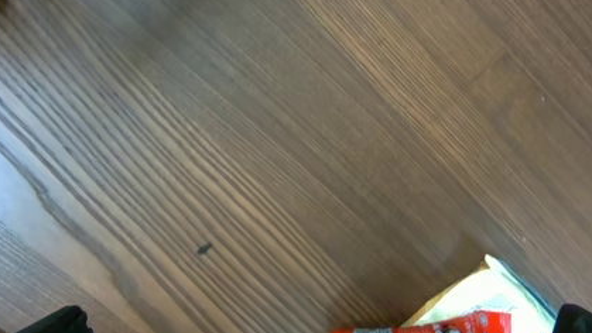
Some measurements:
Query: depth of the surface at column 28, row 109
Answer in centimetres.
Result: about 33.8 centimetres
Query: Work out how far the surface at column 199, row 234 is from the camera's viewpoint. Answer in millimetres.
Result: about 361 millimetres
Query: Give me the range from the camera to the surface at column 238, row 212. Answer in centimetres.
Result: about 36.1 centimetres
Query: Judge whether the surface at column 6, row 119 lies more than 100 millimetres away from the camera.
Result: yes
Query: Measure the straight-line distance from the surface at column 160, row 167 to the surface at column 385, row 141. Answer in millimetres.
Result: about 175 millimetres
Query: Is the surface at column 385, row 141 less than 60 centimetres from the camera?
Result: yes
